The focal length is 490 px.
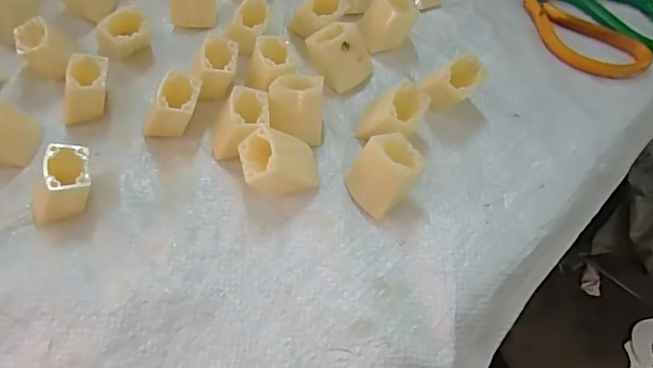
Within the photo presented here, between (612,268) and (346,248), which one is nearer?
(346,248)

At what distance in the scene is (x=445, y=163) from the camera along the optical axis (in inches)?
13.16

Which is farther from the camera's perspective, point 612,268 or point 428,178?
point 612,268

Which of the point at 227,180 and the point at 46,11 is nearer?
the point at 227,180

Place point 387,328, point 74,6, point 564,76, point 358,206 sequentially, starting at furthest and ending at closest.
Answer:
point 74,6 → point 564,76 → point 358,206 → point 387,328

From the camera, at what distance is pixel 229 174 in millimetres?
329

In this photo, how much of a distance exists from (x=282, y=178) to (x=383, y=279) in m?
0.09

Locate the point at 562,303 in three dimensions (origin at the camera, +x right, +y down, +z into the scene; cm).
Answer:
(48.4, 24.6, 100.1)

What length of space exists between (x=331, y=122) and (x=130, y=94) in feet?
0.52

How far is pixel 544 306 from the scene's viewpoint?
100.1 centimetres

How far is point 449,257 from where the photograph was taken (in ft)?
0.96

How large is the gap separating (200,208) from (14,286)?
0.368 feet

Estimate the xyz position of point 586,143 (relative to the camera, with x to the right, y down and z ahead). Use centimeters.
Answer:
(18.2, -2.8, 33.9)

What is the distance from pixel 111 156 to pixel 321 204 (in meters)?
0.15

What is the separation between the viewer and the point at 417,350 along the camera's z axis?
0.877ft

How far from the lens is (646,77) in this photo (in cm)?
37.1

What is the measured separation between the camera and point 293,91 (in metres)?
0.34

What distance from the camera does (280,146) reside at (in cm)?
30.8

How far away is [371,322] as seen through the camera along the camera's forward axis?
27.3 cm

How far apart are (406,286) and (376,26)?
0.680 ft

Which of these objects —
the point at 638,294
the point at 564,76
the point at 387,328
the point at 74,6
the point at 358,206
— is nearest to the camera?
the point at 387,328

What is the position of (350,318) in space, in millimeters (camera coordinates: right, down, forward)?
(14, 76, 275)

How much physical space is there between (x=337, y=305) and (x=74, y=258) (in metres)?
0.16
